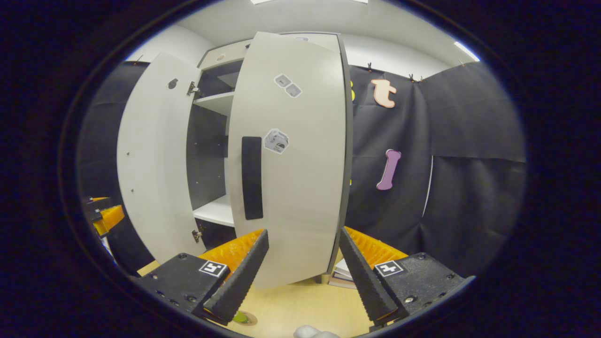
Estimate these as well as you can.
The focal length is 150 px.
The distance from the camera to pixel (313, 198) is 345 mm.
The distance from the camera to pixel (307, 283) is 449 mm.
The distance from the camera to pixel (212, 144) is 588 mm.
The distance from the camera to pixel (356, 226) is 941 mm.
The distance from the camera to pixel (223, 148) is 664 mm.
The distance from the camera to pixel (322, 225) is 367 mm.
